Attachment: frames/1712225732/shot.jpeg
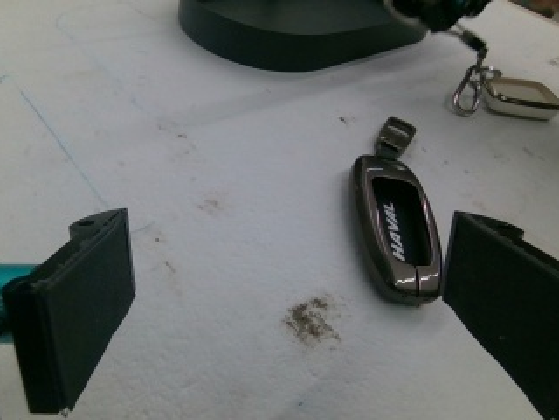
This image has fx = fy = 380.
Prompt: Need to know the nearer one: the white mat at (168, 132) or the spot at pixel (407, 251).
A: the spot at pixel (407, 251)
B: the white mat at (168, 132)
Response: A: the spot at pixel (407, 251)

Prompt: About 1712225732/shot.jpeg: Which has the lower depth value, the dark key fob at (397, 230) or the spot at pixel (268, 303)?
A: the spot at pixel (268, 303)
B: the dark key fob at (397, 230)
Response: A: the spot at pixel (268, 303)

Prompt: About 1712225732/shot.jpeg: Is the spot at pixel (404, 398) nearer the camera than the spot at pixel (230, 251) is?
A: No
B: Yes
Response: B: Yes

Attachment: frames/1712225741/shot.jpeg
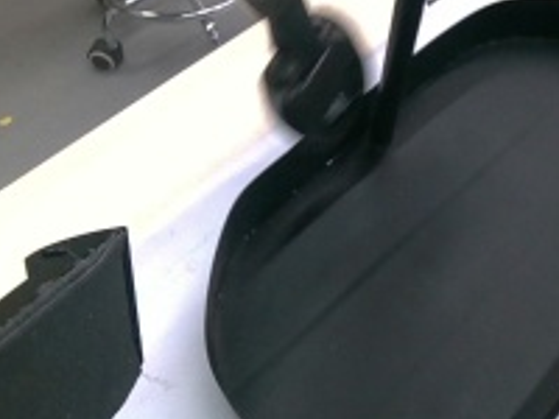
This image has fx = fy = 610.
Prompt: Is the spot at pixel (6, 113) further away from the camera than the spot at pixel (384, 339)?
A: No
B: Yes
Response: B: Yes

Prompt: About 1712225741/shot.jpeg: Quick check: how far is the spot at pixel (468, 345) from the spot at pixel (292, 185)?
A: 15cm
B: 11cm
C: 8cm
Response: B: 11cm

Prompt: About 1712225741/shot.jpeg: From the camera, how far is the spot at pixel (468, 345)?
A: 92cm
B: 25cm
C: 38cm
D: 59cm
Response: B: 25cm

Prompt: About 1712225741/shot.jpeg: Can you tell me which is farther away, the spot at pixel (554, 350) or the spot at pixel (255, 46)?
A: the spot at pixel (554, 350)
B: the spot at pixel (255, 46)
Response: B: the spot at pixel (255, 46)

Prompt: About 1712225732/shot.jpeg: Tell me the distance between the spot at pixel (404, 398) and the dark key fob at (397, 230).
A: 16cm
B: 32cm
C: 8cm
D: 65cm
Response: C: 8cm

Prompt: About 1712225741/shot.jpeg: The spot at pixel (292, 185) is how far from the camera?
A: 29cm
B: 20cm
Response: A: 29cm

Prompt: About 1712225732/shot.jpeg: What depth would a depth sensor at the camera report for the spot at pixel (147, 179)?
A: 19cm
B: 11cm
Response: A: 19cm

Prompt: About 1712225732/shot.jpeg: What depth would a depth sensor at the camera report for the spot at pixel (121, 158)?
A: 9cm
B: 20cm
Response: B: 20cm

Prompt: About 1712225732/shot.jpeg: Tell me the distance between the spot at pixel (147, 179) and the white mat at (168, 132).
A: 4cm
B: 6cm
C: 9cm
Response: A: 4cm

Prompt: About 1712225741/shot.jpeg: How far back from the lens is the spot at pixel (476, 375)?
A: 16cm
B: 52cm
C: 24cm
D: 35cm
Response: C: 24cm

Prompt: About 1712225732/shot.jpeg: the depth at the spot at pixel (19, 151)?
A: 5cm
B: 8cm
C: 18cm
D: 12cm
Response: C: 18cm

